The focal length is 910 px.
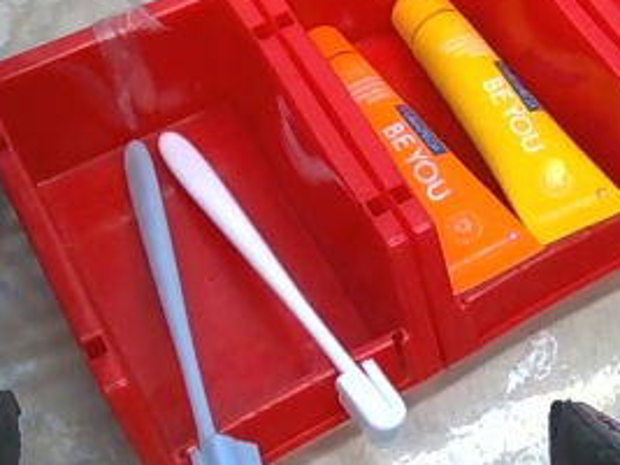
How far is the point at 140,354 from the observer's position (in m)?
0.379

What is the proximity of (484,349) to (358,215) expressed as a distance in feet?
0.320

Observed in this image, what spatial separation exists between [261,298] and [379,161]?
0.090 m

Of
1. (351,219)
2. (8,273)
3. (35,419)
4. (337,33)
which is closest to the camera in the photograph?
(351,219)

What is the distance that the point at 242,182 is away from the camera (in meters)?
0.415

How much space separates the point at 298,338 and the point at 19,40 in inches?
8.16

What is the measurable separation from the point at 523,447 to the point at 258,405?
0.390ft

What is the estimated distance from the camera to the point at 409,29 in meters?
0.435

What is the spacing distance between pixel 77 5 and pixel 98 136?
0.305 feet

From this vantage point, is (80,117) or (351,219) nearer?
(351,219)

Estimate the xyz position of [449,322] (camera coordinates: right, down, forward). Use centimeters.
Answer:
(5.4, 3.5, 35.1)

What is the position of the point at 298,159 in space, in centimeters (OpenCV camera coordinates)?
(-0.5, -3.0, 37.3)

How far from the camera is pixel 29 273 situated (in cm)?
39.9

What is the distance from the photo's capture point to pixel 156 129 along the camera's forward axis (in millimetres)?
422

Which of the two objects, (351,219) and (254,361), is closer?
(351,219)

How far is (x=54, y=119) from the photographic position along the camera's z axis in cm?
38.4

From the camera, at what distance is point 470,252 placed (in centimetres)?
36.0

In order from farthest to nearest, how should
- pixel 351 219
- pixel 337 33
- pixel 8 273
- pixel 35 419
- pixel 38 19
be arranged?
1. pixel 38 19
2. pixel 337 33
3. pixel 8 273
4. pixel 35 419
5. pixel 351 219

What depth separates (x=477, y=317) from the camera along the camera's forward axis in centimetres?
35.9

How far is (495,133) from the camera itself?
0.390m

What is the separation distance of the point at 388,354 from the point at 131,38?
6.42 inches

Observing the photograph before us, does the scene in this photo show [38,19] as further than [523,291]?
Yes

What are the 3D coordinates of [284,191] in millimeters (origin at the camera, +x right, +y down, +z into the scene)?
(-11, -18, 406)
